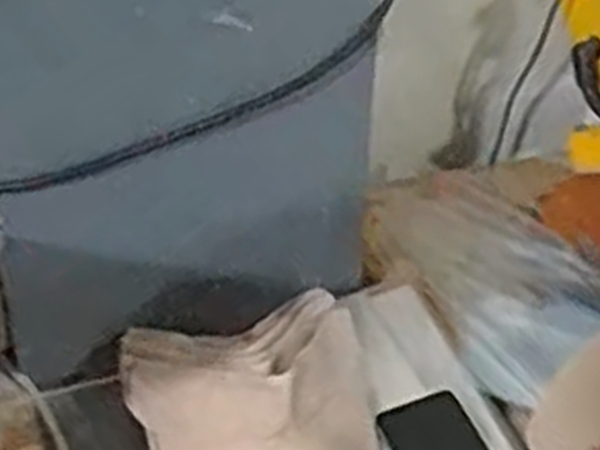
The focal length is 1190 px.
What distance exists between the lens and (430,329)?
41.39 inches

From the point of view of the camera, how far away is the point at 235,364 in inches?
38.50

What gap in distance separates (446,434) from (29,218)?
39.9 centimetres

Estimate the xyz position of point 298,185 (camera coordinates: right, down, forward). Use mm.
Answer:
(0, -34, 1039)

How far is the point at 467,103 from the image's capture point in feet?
4.392

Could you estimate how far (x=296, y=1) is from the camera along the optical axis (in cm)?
90.3

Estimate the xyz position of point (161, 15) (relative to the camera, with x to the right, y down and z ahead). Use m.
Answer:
(-0.102, -0.156, 0.895)

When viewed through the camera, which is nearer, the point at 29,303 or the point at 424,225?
the point at 29,303

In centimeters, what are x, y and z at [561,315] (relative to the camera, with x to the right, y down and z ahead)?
(25.4, 8.9, 113.9)

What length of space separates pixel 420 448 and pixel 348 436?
0.097 meters

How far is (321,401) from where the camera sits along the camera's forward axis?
38.01 inches

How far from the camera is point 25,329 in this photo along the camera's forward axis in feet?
3.580

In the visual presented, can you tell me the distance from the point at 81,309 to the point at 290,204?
208 mm

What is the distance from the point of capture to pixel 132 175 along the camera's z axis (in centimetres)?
99.7

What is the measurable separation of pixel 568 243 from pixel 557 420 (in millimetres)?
327

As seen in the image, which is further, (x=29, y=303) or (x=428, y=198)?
(x=428, y=198)

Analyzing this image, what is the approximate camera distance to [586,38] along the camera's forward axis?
1.190 meters

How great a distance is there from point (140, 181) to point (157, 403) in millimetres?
181

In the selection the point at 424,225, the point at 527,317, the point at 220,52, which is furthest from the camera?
the point at 424,225

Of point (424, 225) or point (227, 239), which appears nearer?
point (227, 239)

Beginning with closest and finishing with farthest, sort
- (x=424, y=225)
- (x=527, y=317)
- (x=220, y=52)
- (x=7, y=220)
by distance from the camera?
1. (x=220, y=52)
2. (x=7, y=220)
3. (x=527, y=317)
4. (x=424, y=225)

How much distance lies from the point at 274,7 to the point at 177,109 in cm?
12.0

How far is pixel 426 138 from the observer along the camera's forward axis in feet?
4.429
